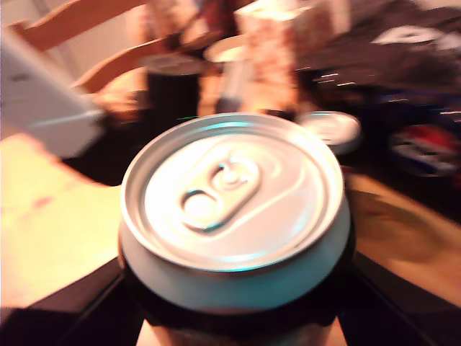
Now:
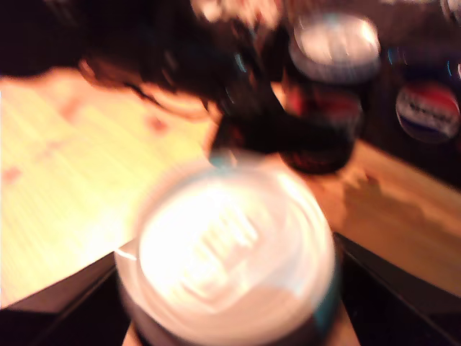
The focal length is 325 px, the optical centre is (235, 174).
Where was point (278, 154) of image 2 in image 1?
hidden
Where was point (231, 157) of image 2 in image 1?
hidden
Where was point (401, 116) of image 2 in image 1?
[400, 153]
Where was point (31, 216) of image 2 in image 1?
[55, 241]
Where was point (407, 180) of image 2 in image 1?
[409, 216]
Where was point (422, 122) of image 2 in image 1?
[417, 158]
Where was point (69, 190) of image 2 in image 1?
[90, 218]
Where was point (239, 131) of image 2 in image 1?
hidden
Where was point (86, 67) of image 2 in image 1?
moved
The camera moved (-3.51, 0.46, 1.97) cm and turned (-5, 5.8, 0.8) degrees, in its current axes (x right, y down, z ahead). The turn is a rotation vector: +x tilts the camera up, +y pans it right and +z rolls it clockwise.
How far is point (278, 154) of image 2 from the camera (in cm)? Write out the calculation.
Same point in image 1: hidden, so can't triangulate
Estimated depth ≈ 23.8 cm
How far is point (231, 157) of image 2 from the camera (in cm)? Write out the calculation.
Same point in image 1: hidden, so can't triangulate
Estimated depth ≈ 21.5 cm
